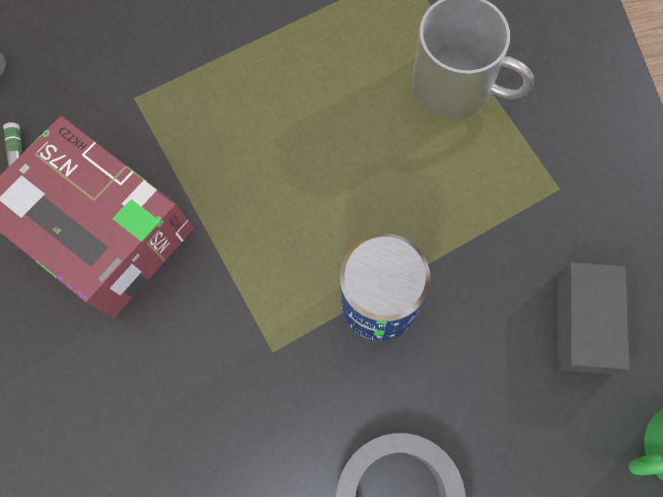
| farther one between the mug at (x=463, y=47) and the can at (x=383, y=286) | the mug |
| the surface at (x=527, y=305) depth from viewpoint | 25.7 inches |
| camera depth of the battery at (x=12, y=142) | 27.6 inches |
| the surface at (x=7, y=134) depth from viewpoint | 27.7 inches |
